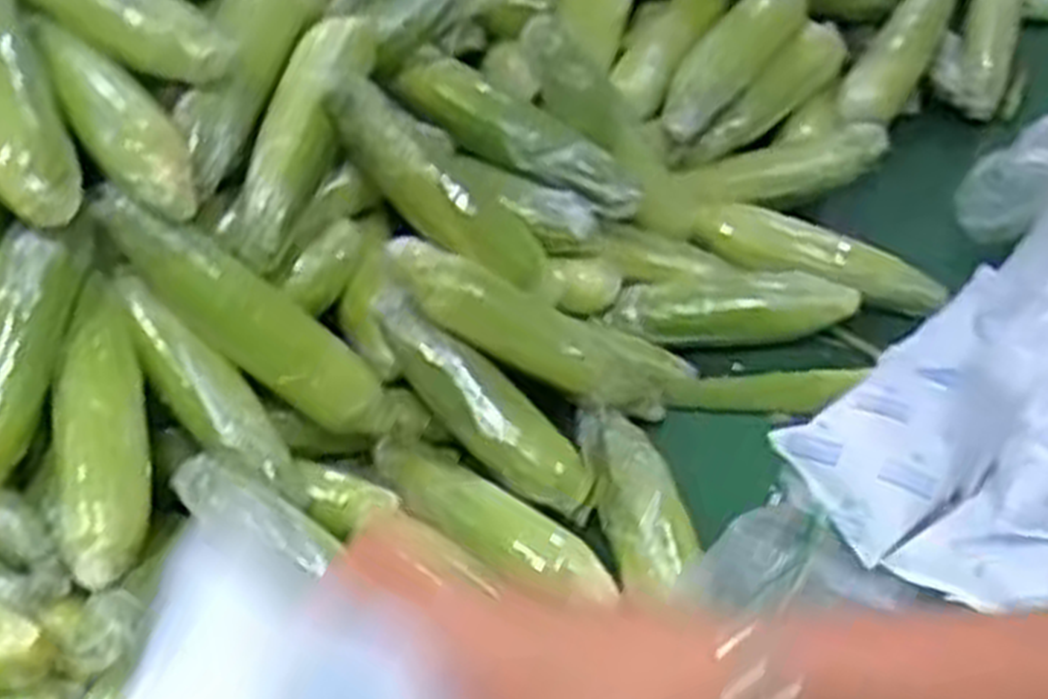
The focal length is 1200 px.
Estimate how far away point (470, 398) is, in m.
0.85
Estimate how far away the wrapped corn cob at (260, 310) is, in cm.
84.1
